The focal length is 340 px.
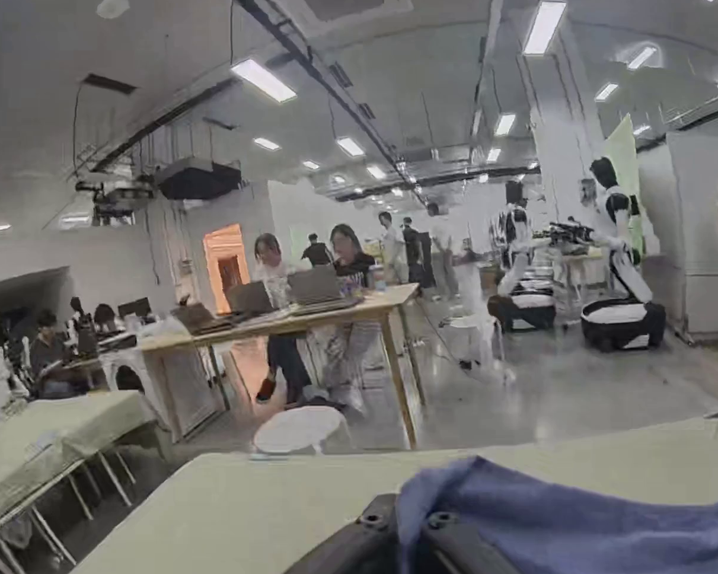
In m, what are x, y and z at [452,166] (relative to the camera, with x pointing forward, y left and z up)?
(7.945, -2.203, 3.072)

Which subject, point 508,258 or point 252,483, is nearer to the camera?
point 252,483

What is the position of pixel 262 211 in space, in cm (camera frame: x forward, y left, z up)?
(674.9, 196.4, 158.4)

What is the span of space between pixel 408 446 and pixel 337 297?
896mm

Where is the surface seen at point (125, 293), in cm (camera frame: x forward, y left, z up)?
(611.2, 488.6, 9.3)

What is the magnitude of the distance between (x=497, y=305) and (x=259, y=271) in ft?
7.329

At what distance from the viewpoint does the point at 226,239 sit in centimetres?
729.0

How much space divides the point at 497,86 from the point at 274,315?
273.54 inches

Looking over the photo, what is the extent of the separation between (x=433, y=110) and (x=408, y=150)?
1.211 metres

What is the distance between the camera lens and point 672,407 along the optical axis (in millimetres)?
1176

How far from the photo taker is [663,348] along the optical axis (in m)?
1.897

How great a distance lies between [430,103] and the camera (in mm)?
7579

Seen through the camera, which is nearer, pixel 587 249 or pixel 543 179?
pixel 587 249

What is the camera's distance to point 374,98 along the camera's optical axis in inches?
293.30

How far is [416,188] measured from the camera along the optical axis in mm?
7950

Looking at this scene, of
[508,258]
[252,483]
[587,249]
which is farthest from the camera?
[508,258]

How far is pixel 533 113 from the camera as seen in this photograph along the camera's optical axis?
15.597 feet

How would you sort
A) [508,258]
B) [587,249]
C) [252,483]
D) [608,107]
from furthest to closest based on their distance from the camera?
[608,107]
[508,258]
[587,249]
[252,483]

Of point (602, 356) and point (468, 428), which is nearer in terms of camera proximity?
point (468, 428)

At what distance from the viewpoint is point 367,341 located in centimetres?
230.8

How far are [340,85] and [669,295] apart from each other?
282.03 inches

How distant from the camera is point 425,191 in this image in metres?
7.877

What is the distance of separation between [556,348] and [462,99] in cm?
710.6
